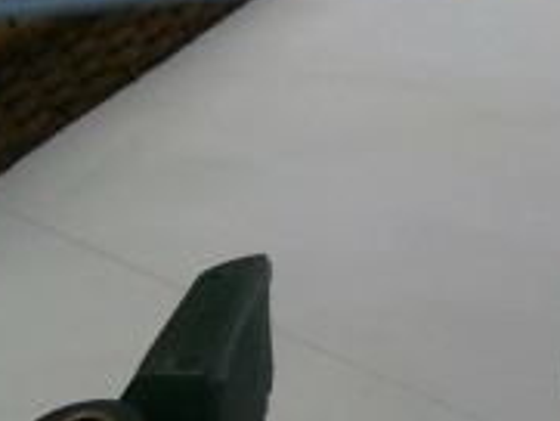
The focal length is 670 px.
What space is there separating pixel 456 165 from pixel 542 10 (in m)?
0.148

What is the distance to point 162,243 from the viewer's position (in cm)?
30.9

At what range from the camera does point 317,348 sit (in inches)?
9.29

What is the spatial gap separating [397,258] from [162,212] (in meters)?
0.122

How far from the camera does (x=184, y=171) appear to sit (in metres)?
0.349

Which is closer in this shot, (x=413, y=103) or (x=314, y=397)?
(x=314, y=397)

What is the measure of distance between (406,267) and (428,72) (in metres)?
0.146

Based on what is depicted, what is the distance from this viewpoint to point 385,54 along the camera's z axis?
38.8 cm

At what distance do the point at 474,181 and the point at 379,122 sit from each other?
7.1 cm

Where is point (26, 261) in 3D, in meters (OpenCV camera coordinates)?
(-0.116, 0.024, 0.326)

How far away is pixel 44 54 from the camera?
400 millimetres

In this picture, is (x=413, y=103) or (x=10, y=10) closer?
(x=413, y=103)

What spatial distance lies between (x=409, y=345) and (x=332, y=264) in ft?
0.179

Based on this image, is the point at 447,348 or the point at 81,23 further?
the point at 81,23

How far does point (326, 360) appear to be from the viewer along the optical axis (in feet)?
0.756

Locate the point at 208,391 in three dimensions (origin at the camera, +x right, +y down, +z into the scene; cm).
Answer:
(-0.8, 2.0, 7.4)

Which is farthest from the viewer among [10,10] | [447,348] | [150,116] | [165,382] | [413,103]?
[150,116]

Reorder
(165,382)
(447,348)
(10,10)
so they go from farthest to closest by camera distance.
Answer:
(10,10)
(447,348)
(165,382)

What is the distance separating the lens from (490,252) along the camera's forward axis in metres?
0.248

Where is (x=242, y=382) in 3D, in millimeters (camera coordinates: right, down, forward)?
(-4, 21, 83)

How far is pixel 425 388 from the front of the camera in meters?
0.210

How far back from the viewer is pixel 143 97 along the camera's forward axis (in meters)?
0.424

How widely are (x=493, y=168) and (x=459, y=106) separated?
0.055 meters
